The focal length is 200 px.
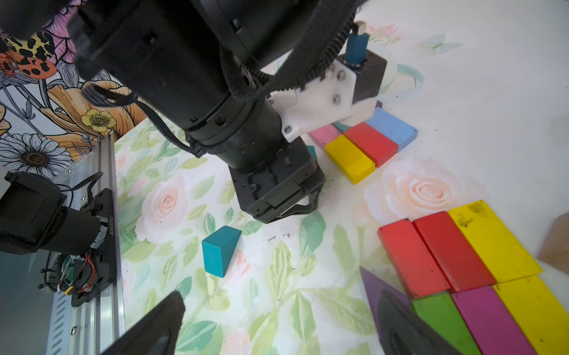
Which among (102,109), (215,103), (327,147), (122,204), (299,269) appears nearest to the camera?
(215,103)

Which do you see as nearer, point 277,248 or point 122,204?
point 277,248

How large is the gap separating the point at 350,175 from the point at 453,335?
0.15 metres

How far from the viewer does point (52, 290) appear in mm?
321

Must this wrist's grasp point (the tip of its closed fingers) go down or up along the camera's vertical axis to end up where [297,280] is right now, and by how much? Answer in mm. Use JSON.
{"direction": "down", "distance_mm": 42}

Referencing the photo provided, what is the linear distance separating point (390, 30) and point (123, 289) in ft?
1.85

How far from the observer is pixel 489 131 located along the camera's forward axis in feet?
0.70

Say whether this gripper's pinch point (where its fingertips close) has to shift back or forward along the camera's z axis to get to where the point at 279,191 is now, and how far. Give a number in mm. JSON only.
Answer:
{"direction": "forward", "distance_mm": 57}

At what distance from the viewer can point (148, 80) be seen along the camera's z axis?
9.8cm

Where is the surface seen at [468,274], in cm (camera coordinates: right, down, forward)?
(14.8, 6.5, 15.5)

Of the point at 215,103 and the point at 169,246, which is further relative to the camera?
the point at 169,246

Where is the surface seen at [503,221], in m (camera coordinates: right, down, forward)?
(0.198, 0.029, 0.175)

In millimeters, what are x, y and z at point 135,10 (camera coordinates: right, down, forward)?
(-59, -68, 82)

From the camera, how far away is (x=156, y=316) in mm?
76

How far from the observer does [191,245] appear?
27.5cm

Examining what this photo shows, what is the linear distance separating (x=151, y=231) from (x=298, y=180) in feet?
0.91

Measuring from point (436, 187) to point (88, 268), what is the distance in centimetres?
48.0

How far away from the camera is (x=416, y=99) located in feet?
0.85

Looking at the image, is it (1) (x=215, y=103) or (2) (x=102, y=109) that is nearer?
(1) (x=215, y=103)

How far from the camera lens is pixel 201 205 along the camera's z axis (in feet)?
0.99

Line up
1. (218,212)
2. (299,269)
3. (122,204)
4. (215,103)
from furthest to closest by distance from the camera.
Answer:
(122,204)
(218,212)
(299,269)
(215,103)

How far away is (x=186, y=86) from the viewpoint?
10.5 cm

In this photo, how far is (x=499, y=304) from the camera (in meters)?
0.14

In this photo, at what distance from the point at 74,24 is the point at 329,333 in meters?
0.25

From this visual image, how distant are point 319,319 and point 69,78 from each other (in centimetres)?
63.8

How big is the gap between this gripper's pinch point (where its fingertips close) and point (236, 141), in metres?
0.09

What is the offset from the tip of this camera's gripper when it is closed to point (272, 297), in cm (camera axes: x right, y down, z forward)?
(-0.7, 6.0, 11.5)
